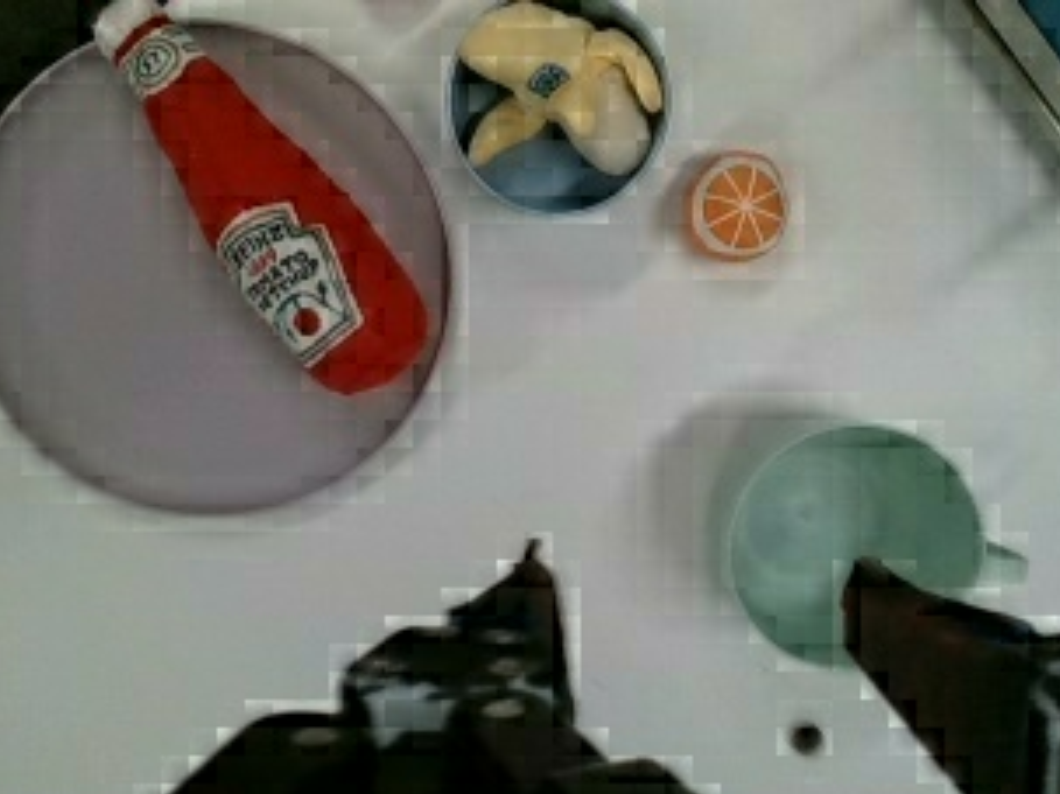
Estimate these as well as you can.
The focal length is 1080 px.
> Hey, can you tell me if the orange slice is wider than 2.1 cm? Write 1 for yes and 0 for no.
1
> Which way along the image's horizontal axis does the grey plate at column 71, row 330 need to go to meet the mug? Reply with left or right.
right
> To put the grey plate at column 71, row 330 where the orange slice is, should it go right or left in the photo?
right
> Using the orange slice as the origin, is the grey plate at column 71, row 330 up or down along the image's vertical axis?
down
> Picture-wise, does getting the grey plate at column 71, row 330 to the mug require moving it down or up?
down
